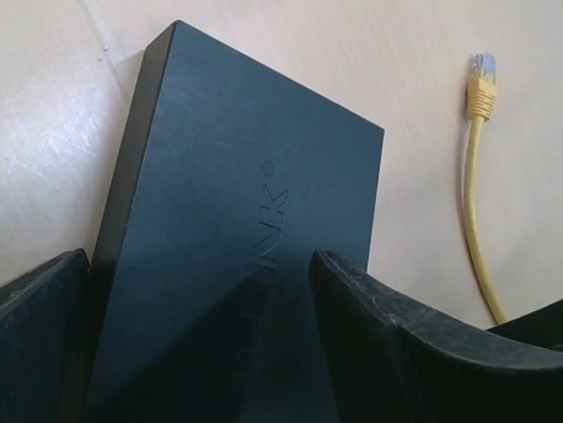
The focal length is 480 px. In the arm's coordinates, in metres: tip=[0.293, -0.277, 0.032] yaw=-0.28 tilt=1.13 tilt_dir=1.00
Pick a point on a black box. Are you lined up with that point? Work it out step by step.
Black box: at (239, 201)
Spot straight below the gripper: (198, 259)
Error right in the image: about 0.011 m
Error up in the image: about 0.018 m
Image right, in the arm's axes = (cos(yaw), sin(yaw)) = (cos(-0.28), sin(-0.28)) = (0.961, -0.276)
Image up, in the arm's axes = (-sin(yaw), cos(yaw)) = (0.276, 0.961)
Move = error right * image right + error up * image up = 0.011 * (0.961, -0.276) + 0.018 * (0.276, 0.961) = (0.016, 0.014) m
Target = tip + move = (0.293, -0.277) + (0.016, 0.014) = (0.309, -0.263) m
Distance to move = sqrt(0.016^2 + 0.014^2) = 0.021 m
Lined up (within 0.02 m)? 0.021 >= 0.02, so no
